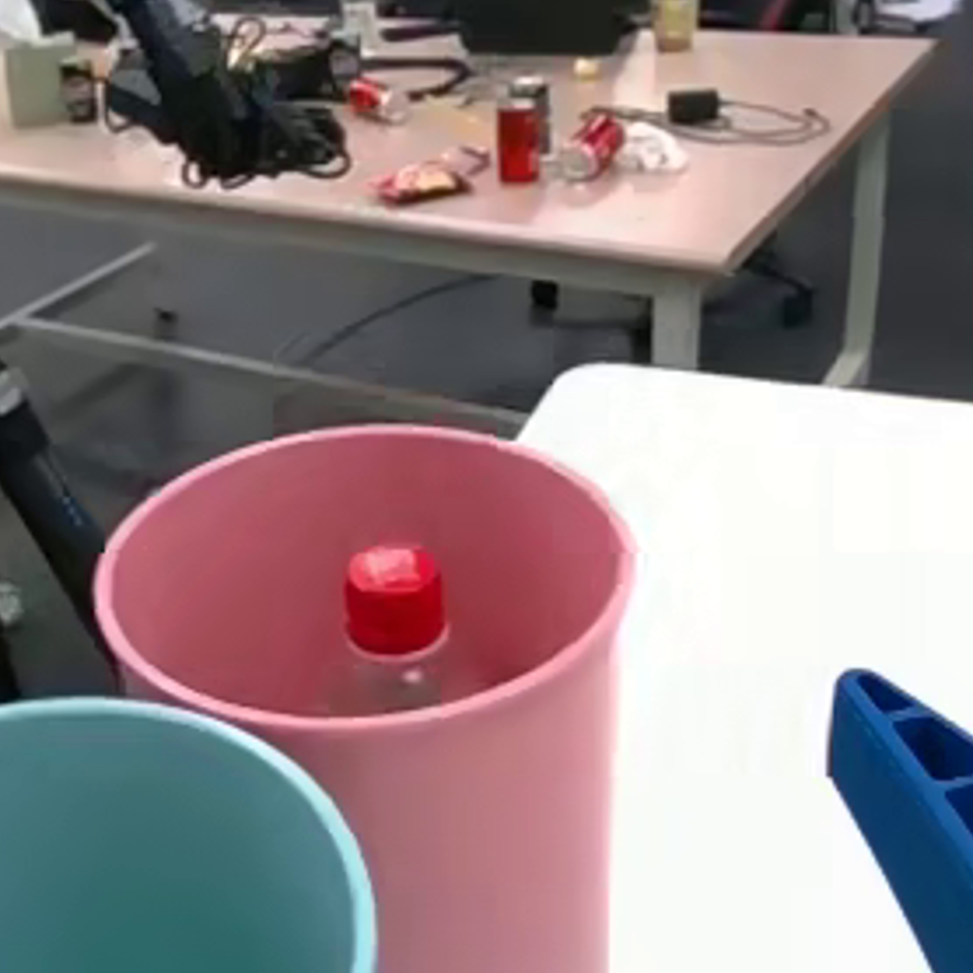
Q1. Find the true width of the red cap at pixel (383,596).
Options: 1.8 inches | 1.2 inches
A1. 1.2 inches

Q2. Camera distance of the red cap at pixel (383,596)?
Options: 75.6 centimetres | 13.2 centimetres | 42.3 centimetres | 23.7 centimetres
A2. 42.3 centimetres

